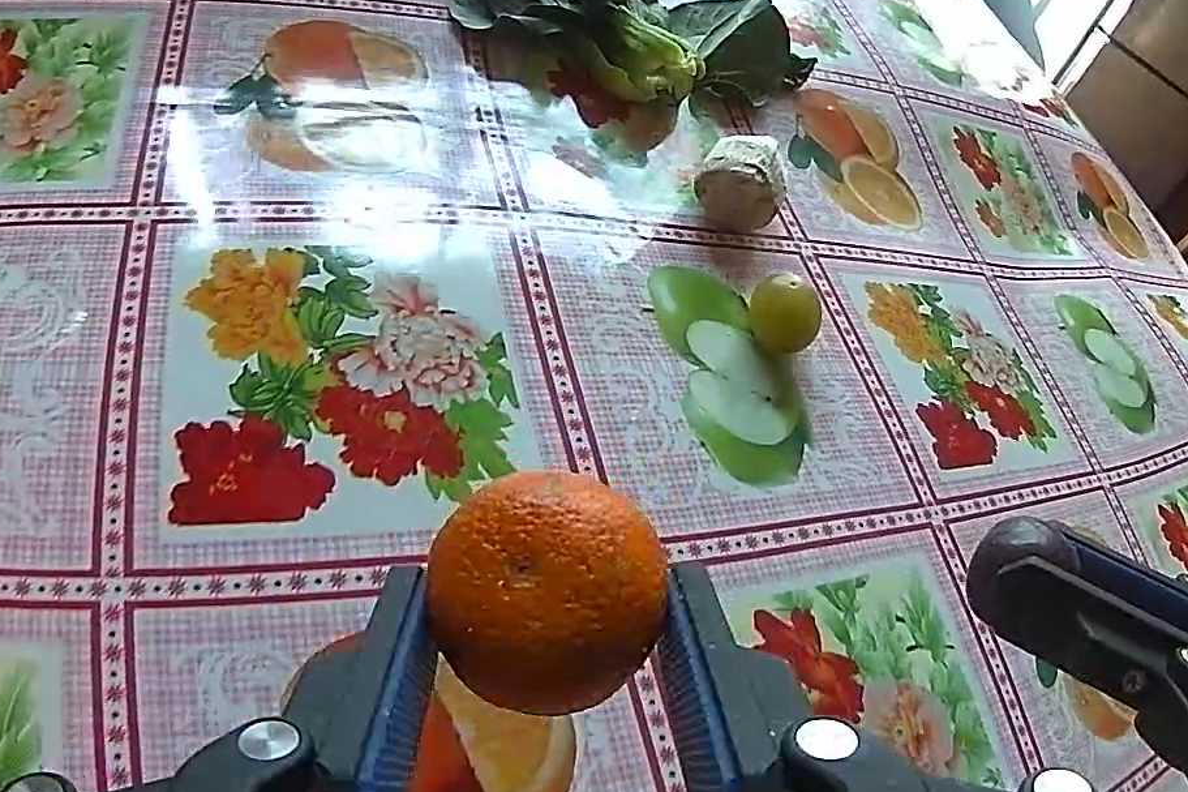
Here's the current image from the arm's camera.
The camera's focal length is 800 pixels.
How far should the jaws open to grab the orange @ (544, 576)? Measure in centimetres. approximately 3.3 centimetres
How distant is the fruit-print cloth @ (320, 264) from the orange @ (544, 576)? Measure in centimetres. approximately 15.7 centimetres
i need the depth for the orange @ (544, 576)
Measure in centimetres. approximately 10.5 centimetres
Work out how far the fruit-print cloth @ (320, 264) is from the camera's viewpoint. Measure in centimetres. approximately 23.3 centimetres
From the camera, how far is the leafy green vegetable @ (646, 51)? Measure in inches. approximately 12.3 inches
